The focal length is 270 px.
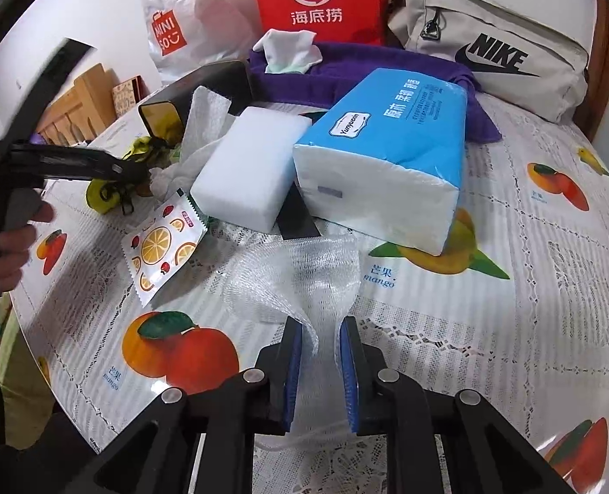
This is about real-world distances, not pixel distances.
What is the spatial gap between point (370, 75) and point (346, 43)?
27.3 centimetres

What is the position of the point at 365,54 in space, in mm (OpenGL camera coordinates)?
(96, 328, -358)

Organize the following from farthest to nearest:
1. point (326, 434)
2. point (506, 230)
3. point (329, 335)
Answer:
point (506, 230) > point (329, 335) > point (326, 434)

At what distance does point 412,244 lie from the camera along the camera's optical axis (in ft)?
0.477

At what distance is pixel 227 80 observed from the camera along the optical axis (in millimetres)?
251

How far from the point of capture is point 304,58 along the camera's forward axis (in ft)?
1.159

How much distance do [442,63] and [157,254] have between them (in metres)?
0.445

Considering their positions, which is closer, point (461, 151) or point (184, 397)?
point (184, 397)

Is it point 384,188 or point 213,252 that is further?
point 213,252

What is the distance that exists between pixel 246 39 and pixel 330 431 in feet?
1.977

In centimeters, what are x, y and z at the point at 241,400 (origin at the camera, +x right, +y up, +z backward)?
(-1.8, -4.1, -6.2)

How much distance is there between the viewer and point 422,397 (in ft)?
0.199

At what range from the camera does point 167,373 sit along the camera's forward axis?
0.396 feet

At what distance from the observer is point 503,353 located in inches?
4.02

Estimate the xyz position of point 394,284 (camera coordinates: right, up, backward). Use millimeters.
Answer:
(48, -20, -136)

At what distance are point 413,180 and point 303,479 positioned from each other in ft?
0.471

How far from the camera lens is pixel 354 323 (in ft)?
0.352

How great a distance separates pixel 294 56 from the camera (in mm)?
352

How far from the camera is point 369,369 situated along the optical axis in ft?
0.253

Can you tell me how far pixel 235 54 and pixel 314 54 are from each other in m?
0.172

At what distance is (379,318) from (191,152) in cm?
16.9

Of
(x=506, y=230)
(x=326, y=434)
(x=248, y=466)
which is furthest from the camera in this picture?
(x=506, y=230)
